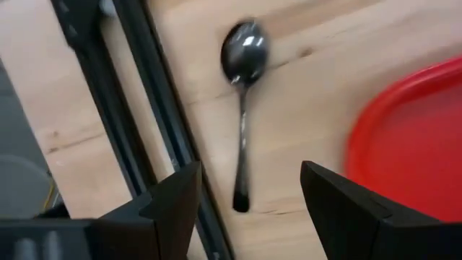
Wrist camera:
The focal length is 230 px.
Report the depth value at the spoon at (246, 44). approximately 17.9 cm
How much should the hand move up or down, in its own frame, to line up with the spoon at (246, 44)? up 5.7 cm
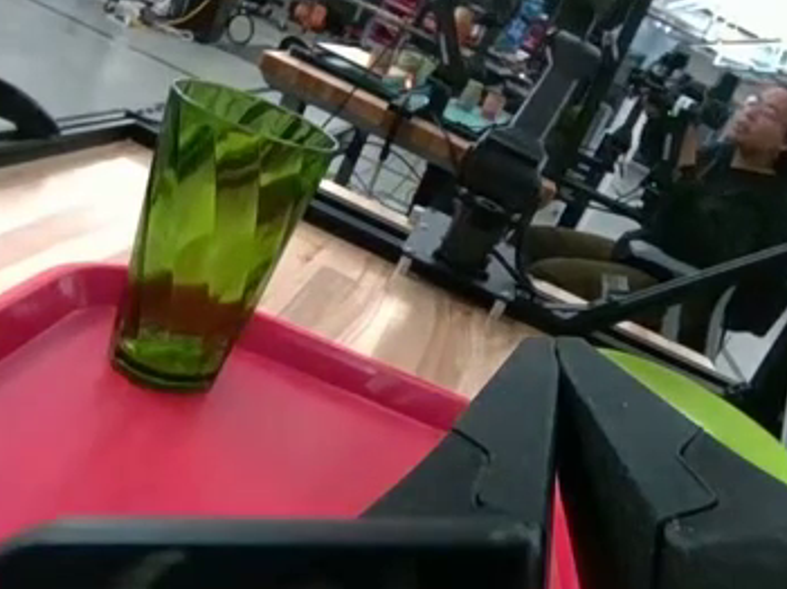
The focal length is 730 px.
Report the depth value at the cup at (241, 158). approximately 36.4 cm
